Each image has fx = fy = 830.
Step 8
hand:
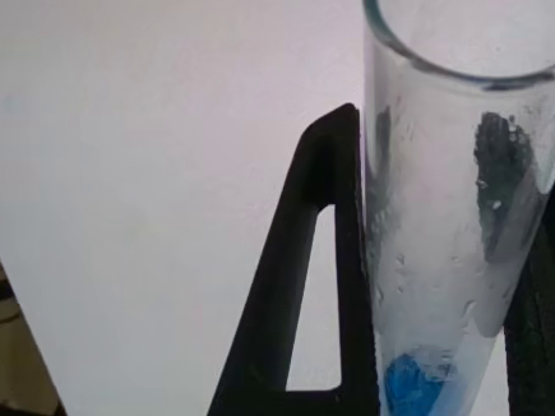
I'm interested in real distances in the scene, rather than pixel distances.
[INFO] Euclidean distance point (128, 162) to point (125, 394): 0.113 meters
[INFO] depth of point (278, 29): 0.297 meters
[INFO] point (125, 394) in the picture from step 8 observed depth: 0.402 meters
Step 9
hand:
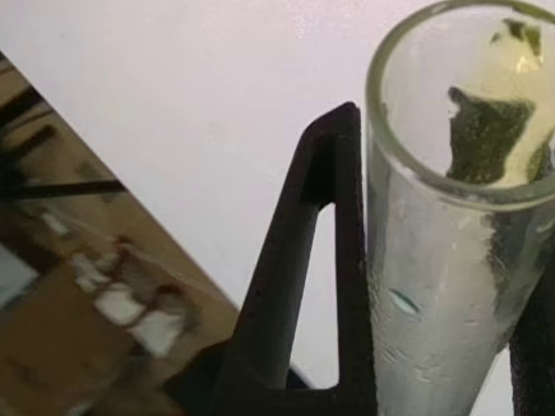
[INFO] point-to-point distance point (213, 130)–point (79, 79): 0.099 meters
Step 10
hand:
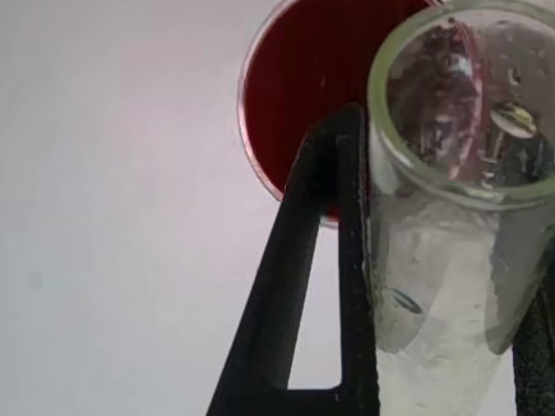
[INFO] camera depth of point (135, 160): 0.415 meters
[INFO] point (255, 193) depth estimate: 0.383 meters
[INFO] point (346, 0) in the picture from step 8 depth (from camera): 0.274 meters
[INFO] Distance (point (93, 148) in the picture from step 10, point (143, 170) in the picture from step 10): 0.033 meters
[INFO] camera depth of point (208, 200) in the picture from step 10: 0.395 meters
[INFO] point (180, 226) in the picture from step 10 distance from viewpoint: 0.402 meters
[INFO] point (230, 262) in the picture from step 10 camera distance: 0.389 meters
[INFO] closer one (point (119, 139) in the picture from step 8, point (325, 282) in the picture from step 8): Point (325, 282) in the picture from step 8
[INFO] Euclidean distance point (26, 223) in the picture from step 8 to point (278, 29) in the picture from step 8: 0.201 meters
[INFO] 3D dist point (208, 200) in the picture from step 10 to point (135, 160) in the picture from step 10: 0.047 meters
